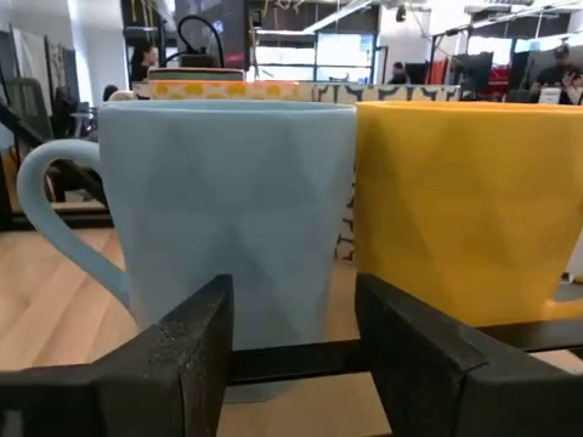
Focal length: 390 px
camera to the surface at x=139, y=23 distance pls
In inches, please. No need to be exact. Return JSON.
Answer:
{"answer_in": 211}
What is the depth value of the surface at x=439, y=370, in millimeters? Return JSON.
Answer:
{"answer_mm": 67}
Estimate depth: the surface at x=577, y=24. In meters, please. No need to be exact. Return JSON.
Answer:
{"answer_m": 5.25}
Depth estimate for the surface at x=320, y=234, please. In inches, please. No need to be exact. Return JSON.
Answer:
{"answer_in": 5}
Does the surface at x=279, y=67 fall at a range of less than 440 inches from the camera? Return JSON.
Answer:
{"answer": true}
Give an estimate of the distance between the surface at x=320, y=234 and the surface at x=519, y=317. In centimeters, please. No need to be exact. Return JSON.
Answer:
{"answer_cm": 8}
